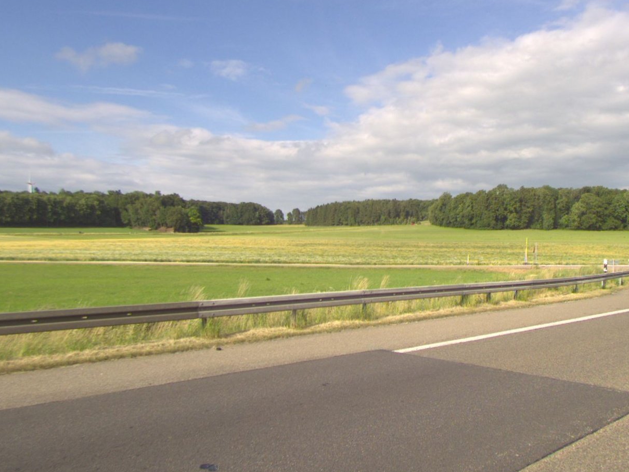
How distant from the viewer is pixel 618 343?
8299 millimetres

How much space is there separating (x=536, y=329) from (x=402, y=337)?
124 inches

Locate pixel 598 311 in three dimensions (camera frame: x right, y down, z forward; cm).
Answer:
(774, 198, 1340)

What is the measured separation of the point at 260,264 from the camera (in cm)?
6716

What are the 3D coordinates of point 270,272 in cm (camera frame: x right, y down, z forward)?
(-471, 393, 5769)

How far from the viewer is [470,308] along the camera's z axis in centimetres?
1377

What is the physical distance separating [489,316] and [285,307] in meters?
5.35

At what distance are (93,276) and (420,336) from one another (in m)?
51.4

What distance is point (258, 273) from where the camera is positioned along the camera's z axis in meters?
55.7

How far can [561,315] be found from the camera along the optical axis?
12640 mm

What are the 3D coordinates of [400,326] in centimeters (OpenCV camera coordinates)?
(188, 189, 1108)

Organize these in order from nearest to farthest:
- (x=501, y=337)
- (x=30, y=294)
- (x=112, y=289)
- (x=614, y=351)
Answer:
(x=614, y=351) < (x=501, y=337) < (x=30, y=294) < (x=112, y=289)

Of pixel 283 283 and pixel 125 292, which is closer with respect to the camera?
pixel 125 292

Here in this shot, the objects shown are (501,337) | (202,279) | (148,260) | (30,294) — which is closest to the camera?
(501,337)

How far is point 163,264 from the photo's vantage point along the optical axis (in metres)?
70.4

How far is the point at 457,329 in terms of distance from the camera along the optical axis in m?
10.4

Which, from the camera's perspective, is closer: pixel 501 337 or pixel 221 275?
pixel 501 337

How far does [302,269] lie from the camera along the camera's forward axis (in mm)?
62525

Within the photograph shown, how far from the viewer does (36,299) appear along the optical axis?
32.4 metres

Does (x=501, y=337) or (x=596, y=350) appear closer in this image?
(x=596, y=350)

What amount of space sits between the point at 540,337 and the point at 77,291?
114 ft

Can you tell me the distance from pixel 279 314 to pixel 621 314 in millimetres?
8932

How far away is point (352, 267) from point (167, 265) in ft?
80.6
